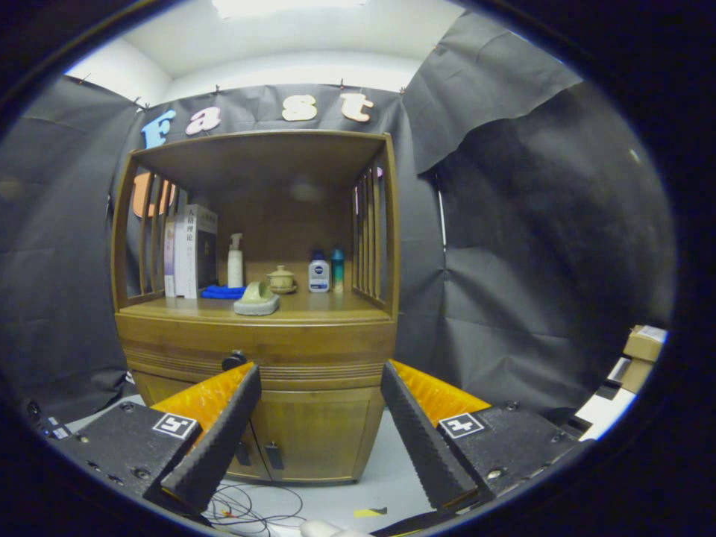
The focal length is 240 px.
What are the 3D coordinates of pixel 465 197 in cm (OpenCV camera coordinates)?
(47.9, -35.0, 92.8)

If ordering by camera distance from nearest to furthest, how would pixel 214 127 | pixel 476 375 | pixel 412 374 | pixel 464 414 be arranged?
pixel 464 414, pixel 412 374, pixel 476 375, pixel 214 127

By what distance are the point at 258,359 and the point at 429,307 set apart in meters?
0.844

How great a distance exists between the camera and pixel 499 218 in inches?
29.72

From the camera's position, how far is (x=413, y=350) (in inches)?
41.09

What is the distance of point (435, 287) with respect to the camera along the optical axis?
41.04 inches

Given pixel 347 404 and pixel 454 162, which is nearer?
pixel 347 404

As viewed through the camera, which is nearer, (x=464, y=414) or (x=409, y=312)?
(x=464, y=414)

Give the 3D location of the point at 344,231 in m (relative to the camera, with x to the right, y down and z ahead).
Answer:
(-0.042, -0.133, 0.750)

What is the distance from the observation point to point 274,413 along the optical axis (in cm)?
35.6

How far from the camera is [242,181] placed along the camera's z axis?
599 mm

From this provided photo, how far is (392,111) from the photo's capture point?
110.7 centimetres

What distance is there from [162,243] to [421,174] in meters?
1.136

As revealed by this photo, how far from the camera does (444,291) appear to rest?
1.000 meters

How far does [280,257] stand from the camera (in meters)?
0.709

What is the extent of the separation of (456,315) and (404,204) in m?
0.623

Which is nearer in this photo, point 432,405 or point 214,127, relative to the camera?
point 432,405

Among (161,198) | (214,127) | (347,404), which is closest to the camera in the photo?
(347,404)

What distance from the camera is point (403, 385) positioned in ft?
0.375

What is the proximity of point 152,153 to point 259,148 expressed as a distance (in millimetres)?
251

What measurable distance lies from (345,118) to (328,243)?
925 mm

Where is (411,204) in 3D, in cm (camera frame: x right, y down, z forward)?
(26.1, -34.6, 109.5)

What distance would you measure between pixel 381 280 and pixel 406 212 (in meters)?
0.675
